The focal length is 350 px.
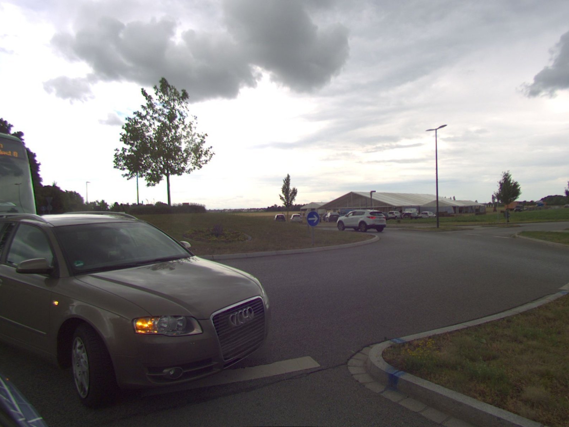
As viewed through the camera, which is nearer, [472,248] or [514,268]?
[514,268]

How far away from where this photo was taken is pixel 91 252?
4.34 metres

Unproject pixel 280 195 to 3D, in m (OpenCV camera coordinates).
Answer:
(-0.51, -2.02, 41.01)

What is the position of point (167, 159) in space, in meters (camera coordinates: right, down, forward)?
(-6.73, -3.03, 20.54)

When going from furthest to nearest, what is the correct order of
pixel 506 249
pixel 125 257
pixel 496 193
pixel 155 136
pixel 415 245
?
pixel 496 193 > pixel 155 136 > pixel 415 245 > pixel 506 249 > pixel 125 257

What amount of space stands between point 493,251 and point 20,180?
13.7 meters

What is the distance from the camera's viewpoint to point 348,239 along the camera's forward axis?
15885mm

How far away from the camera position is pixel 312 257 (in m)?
10.7

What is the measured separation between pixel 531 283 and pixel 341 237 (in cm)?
1081

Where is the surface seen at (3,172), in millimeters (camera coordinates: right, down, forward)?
(-5819, -822, 7383)

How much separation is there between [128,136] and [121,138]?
1402 mm

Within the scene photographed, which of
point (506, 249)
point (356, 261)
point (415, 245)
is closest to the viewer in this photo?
point (356, 261)

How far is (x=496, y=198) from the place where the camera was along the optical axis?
4270 centimetres

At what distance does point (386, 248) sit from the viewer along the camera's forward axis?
43.4ft

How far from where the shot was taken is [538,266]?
852 cm

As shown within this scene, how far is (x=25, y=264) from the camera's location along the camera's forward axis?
3.73 m

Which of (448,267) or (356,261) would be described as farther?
(356,261)

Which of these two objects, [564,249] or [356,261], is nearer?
[356,261]

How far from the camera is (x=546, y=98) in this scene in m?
3.31

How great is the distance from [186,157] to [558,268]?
17544 mm

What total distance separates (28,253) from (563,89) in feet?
20.3

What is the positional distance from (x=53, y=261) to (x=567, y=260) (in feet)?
38.7

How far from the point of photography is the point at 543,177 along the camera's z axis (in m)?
3.36
